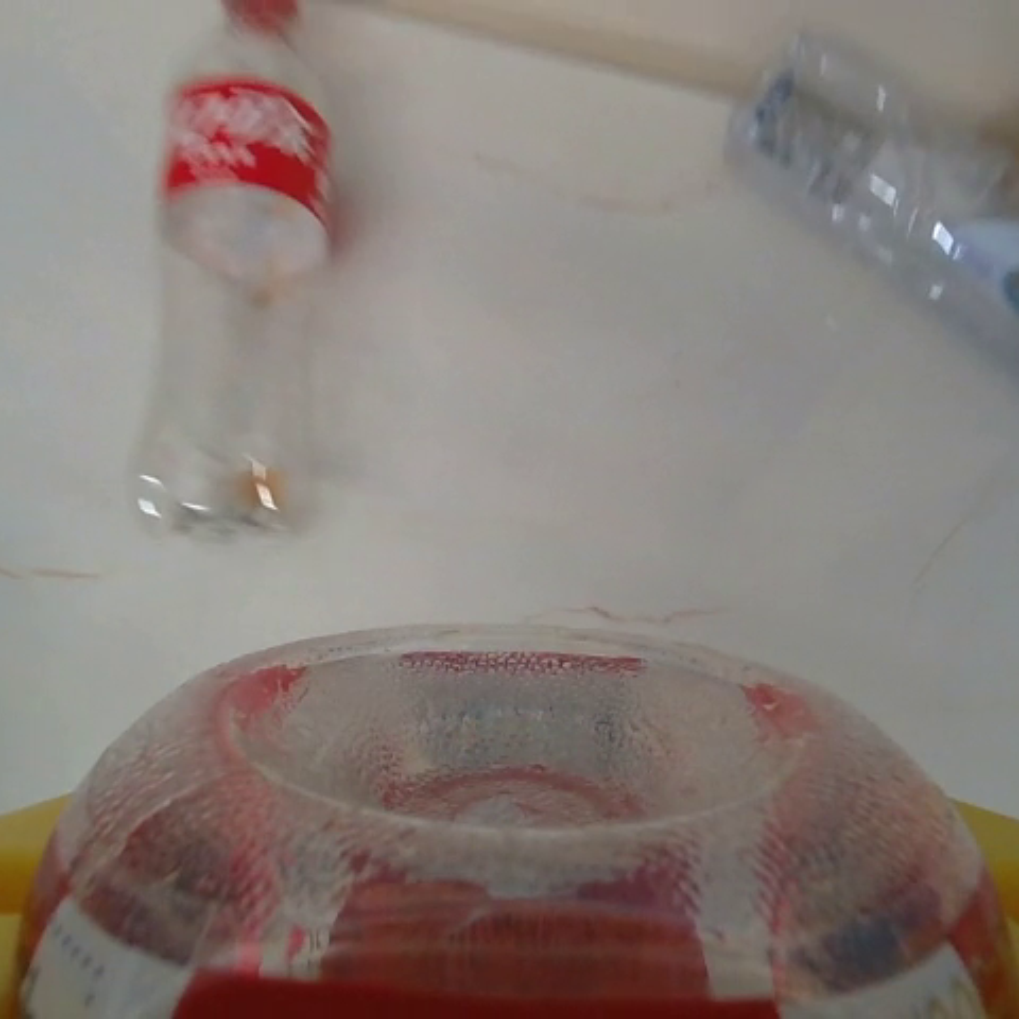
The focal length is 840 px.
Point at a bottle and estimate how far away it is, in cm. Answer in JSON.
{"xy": [249, 139], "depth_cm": 29.3}
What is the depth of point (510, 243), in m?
0.344
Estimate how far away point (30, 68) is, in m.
0.380
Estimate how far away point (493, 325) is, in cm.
33.5
